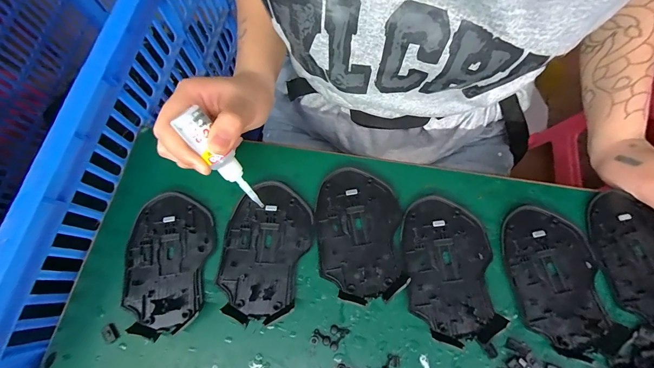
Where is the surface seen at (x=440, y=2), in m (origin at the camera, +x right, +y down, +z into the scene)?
(0.071, -0.114, 0.190)

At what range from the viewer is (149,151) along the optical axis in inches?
11.62

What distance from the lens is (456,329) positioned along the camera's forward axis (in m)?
0.234

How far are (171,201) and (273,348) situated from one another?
0.155 m

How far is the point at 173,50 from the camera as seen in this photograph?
371 millimetres

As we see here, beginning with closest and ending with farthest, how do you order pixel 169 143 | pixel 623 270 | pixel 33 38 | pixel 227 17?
pixel 169 143 → pixel 623 270 → pixel 227 17 → pixel 33 38

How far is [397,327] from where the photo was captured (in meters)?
0.238

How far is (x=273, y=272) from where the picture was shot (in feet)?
0.837

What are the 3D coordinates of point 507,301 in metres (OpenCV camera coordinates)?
(0.145, 0.095, 0.245)

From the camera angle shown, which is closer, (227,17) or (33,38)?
(227,17)

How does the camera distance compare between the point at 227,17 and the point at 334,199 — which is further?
the point at 227,17

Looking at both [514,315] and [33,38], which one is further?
[33,38]

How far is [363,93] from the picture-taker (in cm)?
25.8

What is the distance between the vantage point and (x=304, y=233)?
0.867 feet

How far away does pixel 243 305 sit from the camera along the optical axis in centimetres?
24.6

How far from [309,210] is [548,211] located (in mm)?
210

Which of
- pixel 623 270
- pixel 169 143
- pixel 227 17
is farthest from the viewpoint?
pixel 227 17

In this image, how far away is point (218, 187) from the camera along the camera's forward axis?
283mm

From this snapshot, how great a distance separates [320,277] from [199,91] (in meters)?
0.178

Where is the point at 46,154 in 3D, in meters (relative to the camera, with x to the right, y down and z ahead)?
(-0.215, -0.023, 0.233)

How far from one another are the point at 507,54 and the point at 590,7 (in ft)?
0.144

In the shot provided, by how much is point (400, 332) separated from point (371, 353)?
0.028 m

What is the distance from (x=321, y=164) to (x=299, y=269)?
3.99 inches
